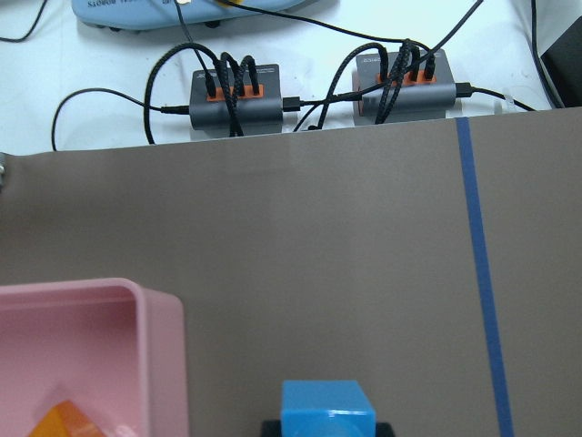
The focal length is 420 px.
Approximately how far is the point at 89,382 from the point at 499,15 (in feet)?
1.762

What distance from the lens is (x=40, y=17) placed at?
1.611 ft

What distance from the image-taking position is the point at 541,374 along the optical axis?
0.992ft

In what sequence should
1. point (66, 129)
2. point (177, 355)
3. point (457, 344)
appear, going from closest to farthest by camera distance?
point (177, 355) < point (457, 344) < point (66, 129)

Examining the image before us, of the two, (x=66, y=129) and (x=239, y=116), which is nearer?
(x=239, y=116)

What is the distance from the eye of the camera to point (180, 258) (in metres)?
0.327

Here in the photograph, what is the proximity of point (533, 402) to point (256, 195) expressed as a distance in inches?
9.95

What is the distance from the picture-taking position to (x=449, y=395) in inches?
11.91

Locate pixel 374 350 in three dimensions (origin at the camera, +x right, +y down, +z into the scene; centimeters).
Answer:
(6.0, 9.9, 31.0)

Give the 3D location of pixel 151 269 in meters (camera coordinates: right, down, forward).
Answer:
(-0.109, 0.041, 0.326)

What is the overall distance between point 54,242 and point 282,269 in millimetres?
182

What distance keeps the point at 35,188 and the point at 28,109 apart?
0.601 ft

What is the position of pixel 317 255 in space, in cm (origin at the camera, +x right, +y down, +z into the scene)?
(2.0, 2.9, 32.4)

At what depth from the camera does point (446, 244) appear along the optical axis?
321mm

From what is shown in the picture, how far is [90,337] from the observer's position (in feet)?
1.041

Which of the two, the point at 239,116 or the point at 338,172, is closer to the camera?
the point at 338,172

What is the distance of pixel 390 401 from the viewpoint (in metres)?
0.303

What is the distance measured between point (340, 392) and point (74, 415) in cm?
23.3

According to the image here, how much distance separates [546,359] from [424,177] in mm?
159

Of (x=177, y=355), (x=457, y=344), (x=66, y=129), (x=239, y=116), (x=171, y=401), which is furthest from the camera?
(x=66, y=129)

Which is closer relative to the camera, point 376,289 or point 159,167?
point 376,289

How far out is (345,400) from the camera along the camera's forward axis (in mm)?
152

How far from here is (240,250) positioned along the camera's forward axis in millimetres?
326
